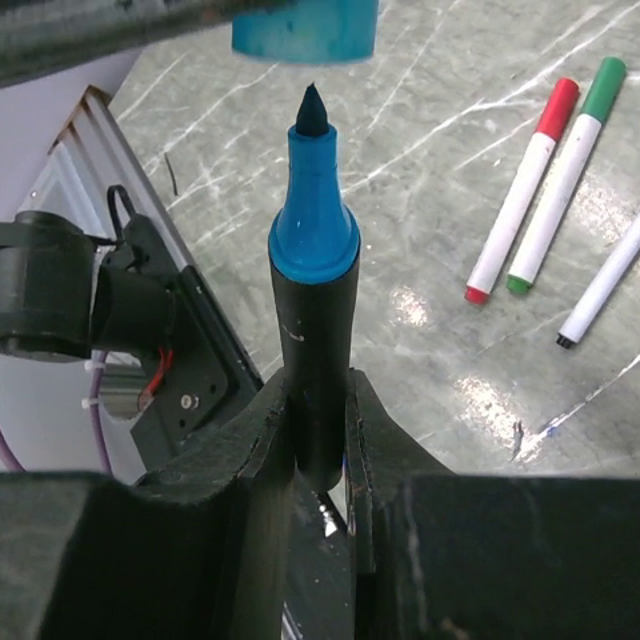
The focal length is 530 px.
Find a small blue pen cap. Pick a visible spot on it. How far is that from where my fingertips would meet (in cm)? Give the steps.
Where the fingertips would meet: at (320, 382), depth ≈ 14.9 cm
Small blue pen cap: at (312, 32), depth ≈ 5.9 cm
Forward = object depth - fingertip depth = 5.9 - 14.9 = -9.0 cm
Right of the fingertips ≈ 0.2 cm
Down from the fingertips ≈ -5.1 cm
Distance = √(forward² + right² + down²) = √((-9.0)² + 0.2² + (-5.1)²) = 10.3 cm
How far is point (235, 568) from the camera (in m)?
0.060
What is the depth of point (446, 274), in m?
0.298
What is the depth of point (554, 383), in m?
0.257
